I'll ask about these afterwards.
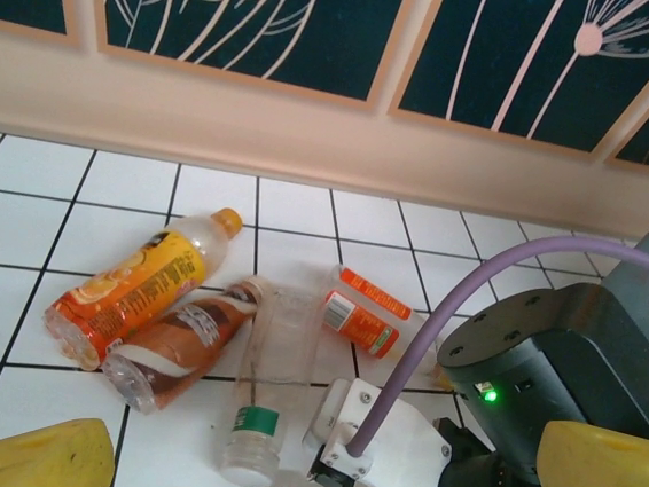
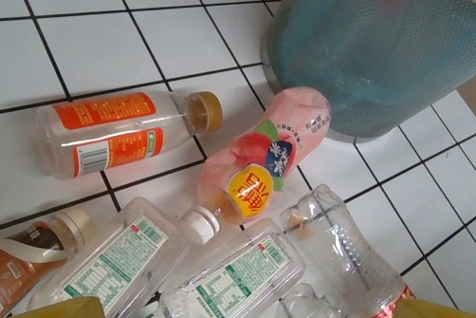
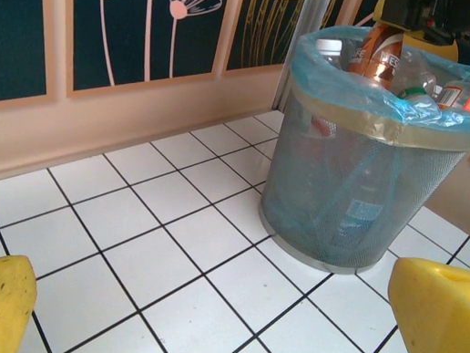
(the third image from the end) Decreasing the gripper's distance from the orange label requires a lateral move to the right.
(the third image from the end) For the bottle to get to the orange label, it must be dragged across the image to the right.
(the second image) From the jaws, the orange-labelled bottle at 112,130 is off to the left as seen in the photo.
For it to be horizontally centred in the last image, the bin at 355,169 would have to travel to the left.
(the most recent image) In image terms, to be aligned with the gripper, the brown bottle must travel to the left.
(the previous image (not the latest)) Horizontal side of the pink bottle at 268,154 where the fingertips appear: left
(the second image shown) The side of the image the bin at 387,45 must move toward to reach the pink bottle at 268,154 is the left.
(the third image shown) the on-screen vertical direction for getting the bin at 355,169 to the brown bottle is up
